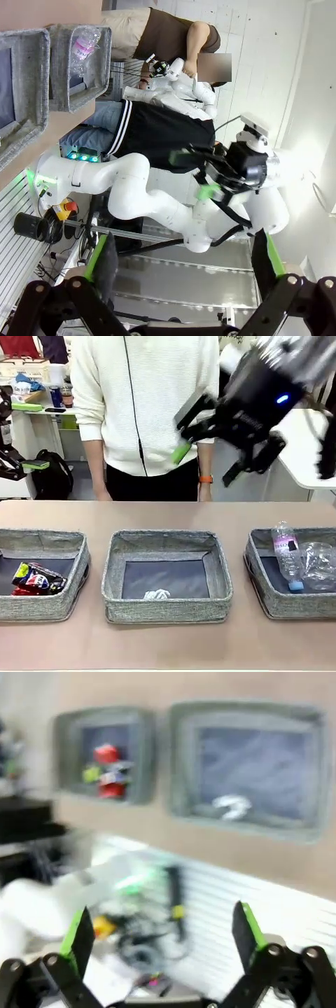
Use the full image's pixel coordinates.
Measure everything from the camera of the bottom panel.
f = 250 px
Input: Does the cans at (106, 770) lie farther from the camera than point (288, 978)?
A. No
B. Yes
Output: B
Input: Looking at this photo, is point (173, 738) farther from the camera than point (140, 827)?
A. No
B. Yes
Output: A
Input: Point (283, 808) — depth?
A. 17.2 inches
B. 30.3 inches
C. 53.5 inches
Output: A
Input: Need the farther of point (293, 806) and point (6, 907) from the camera.
A. point (6, 907)
B. point (293, 806)
Output: A
Input: Work out how far point (139, 705) is from the camera's viewpoint.
A. 14.0 inches
B. 21.6 inches
Output: B
